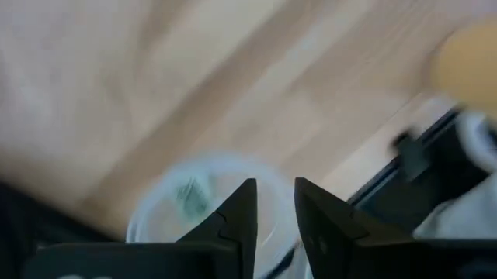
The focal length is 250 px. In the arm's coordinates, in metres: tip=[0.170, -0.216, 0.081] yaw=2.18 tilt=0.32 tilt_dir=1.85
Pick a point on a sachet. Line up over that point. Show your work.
Sachet: at (186, 196)
Going straight down, the gripper lands at: (229, 119)
Error right in the image ≈ -0.037 m
Error up in the image ≈ -0.061 m
Image right, in the arm's axes = (cos(yaw), sin(yaw)) = (cos(2.18), sin(2.18)) = (-0.572, 0.820)
Image up, in the arm's axes = (-sin(yaw), cos(yaw)) = (-0.820, -0.572)
Move = error right × image right + error up × image up = -0.037 × (-0.572, 0.820) + (-0.061) × (-0.820, -0.572) = (0.071, 0.005) m
Goal = tip + move = (0.170, -0.216) + (0.071, 0.005) = (0.241, -0.211) m
Length of the move = √(0.071² + 0.005²) = 0.071 m
Lined up already (within 0.02 m)? 0.071 ≥ 0.02, so no
